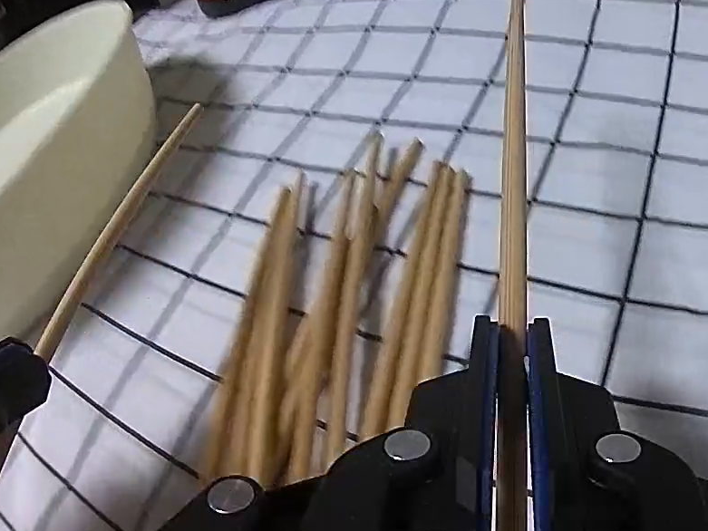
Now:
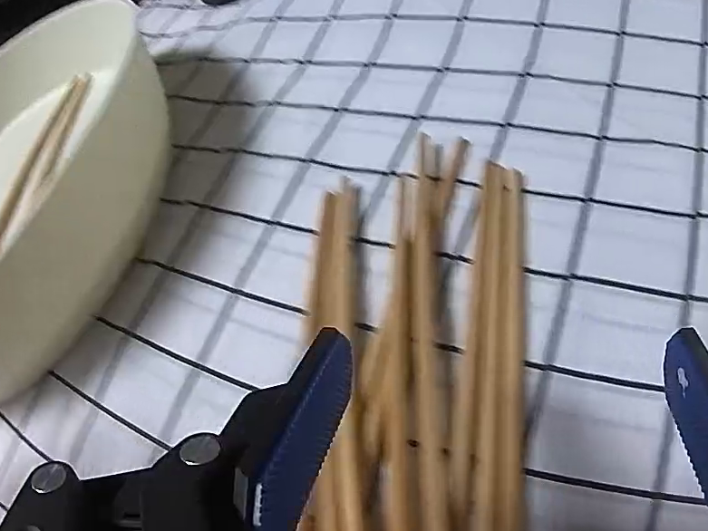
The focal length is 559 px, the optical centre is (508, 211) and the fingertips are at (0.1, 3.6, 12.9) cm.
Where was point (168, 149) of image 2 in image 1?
[150, 146]
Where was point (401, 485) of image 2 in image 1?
[305, 463]
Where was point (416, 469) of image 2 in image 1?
[321, 449]
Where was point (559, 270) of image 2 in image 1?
[493, 267]
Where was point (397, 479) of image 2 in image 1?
[303, 458]
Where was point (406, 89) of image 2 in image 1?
[375, 95]
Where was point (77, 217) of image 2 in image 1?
[50, 200]
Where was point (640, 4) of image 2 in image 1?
[609, 15]
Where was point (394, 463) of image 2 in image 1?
[302, 443]
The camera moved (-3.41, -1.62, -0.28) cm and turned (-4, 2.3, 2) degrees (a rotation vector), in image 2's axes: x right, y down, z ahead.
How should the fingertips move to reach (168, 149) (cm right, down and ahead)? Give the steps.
In image 1: (150, 146)
Lens distortion: too large to triangulate
Estimated depth ~ 27.4 cm
Right of the camera ~ -19.3 cm
Down from the camera ~ -3.5 cm
From the fingertips = (right, down, depth) - fingertips = (-19.3, -3.5, 27.4) - (0.1, 3.6, 12.9) = (-19.4, -7.1, 14.5) cm
Would closing now pinch that exact spot? no
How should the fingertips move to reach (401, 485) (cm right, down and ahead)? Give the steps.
In image 1: (305, 463)
Lens distortion: too large to triangulate
Estimated depth ~ 16.5 cm
Right of the camera ~ -3.5 cm
Down from the camera ~ 9.0 cm
From the fingertips = (right, down, depth) - fingertips = (-3.5, 9.0, 16.5) - (0.1, 3.6, 12.9) = (-3.6, 5.4, 3.6) cm
Would closing now pinch that exact spot? no
